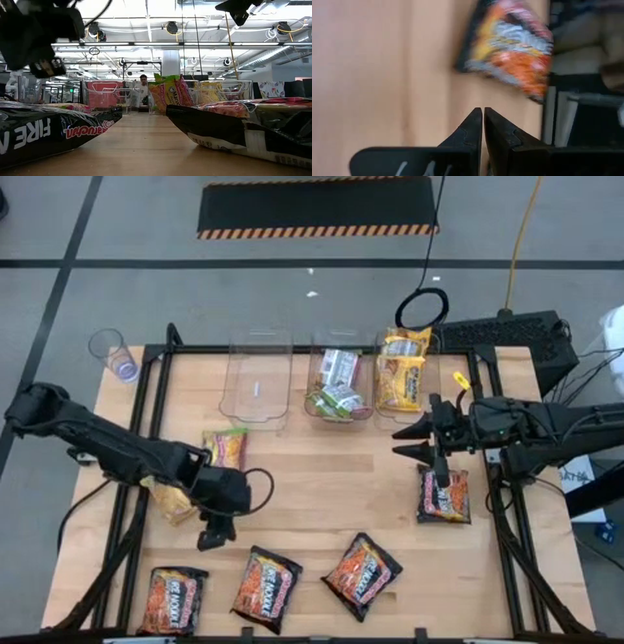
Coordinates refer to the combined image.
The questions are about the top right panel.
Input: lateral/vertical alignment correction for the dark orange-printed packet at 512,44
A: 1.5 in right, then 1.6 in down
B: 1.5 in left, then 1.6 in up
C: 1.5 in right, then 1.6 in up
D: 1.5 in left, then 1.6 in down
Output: C: 1.5 in right, then 1.6 in up
